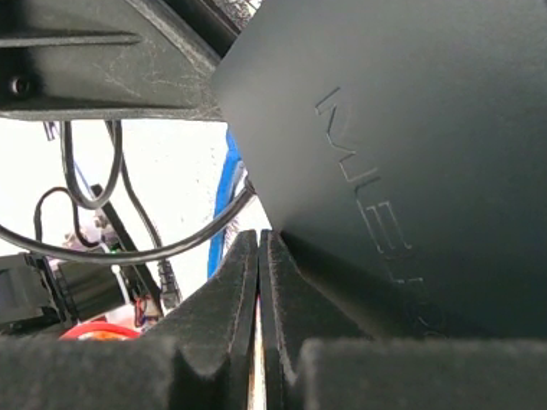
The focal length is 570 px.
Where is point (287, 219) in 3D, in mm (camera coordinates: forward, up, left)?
(132, -3, -3)

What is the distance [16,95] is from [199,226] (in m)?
0.140

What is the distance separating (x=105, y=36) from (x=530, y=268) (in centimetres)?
12.7

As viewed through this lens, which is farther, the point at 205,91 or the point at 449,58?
the point at 205,91

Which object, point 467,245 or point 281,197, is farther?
point 281,197

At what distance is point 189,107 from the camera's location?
157 mm

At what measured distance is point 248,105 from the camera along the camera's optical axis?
13.0 cm

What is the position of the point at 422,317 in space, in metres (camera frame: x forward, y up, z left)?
(0.099, -0.019, -0.026)

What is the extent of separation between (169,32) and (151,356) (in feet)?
0.418

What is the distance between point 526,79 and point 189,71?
0.343 feet

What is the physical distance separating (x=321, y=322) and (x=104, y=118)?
0.109 meters

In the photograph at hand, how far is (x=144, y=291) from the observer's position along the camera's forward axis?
0.496 meters

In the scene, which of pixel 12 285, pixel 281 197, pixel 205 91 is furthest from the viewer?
pixel 12 285

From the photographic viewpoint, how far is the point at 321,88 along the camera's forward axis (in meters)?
0.102

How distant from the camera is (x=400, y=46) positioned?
0.081 m

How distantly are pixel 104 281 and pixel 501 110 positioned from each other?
1.594ft

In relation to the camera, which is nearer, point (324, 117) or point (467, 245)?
point (467, 245)

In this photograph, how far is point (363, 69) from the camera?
0.293ft

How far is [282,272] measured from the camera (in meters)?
0.109

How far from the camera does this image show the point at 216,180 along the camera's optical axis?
0.806 feet

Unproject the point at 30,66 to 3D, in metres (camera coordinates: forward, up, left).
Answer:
(0.171, 0.043, 0.075)

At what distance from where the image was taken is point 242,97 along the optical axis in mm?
131

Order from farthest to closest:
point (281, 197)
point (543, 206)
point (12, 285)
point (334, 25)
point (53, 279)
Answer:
point (53, 279) → point (12, 285) → point (281, 197) → point (334, 25) → point (543, 206)
